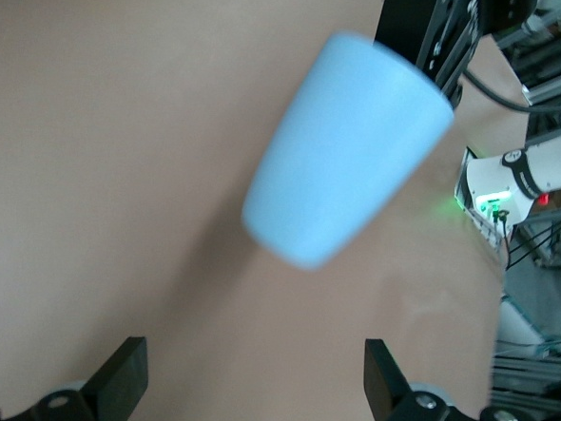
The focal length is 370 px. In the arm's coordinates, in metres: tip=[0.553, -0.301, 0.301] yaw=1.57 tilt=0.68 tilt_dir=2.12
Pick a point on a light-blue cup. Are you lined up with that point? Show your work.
Light-blue cup: at (365, 118)
Where the gripper would land if lowered straight down: (116, 318)
Offset right in the picture ~ 0.084 m
Offset up in the picture ~ 0.134 m
Picture right, in the arm's axes = (cos(yaw), sin(yaw)) = (cos(1.57), sin(1.57)) = (0.001, 1.000)
Picture up, in the arm's axes = (-sin(yaw), cos(yaw)) = (-1.000, 0.001)
Move = offset right * picture right + offset up * picture up = 0.084 * (0.001, 1.000) + 0.134 * (-1.000, 0.001) = (-0.134, 0.084) m
New position = tip + move = (0.553, -0.301) + (-0.134, 0.084) = (0.419, -0.217) m
Distance to move = sqrt((-0.134)**2 + 0.084**2) = 0.158 m
Lined up (within 0.02 m)? 0.158 >= 0.02, so no
